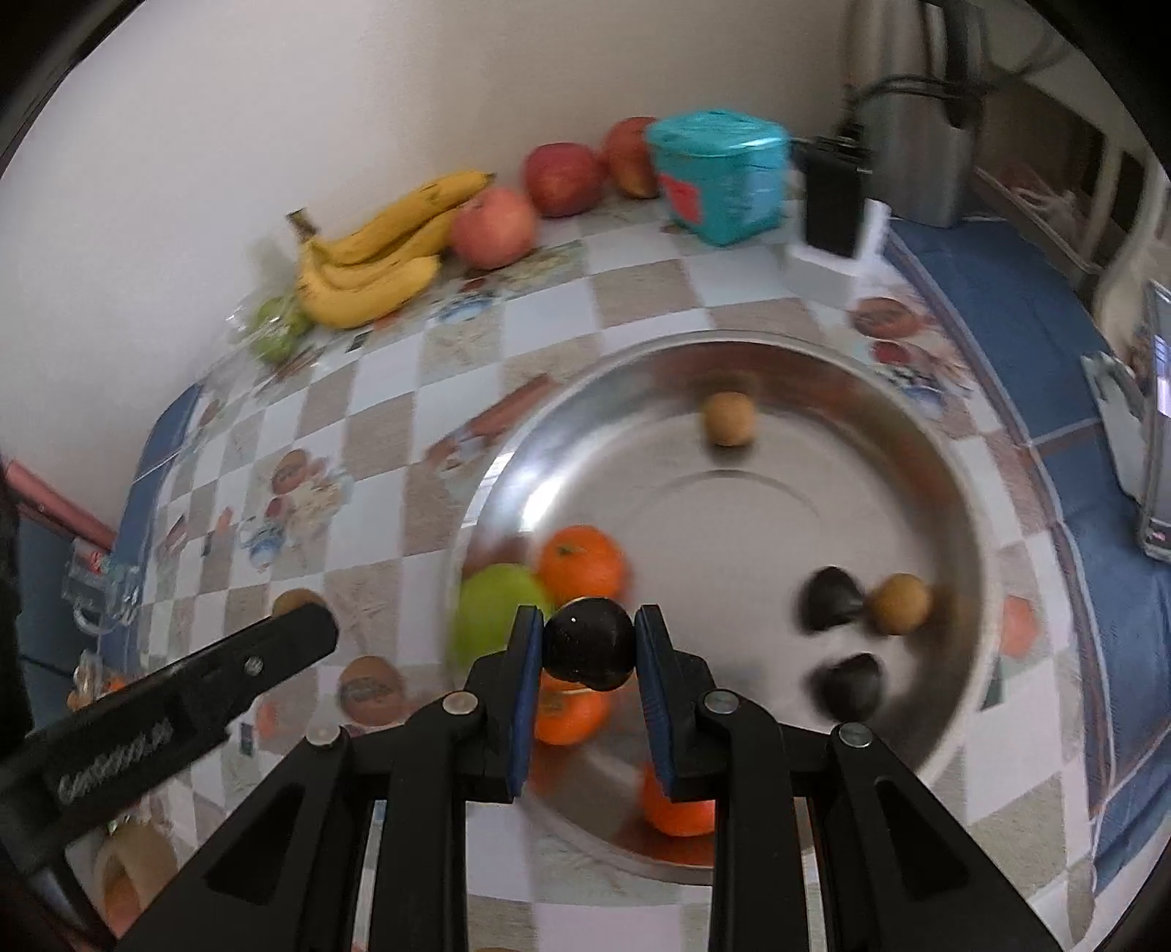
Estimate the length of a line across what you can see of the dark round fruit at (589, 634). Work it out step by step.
Physical span ~ 2.5 cm
Opposite edges: (589, 597), (589, 688)
Span in pixels = 688 - 597 = 91 px
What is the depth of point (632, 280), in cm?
27.7
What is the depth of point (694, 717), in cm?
7.5
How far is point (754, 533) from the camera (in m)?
0.190
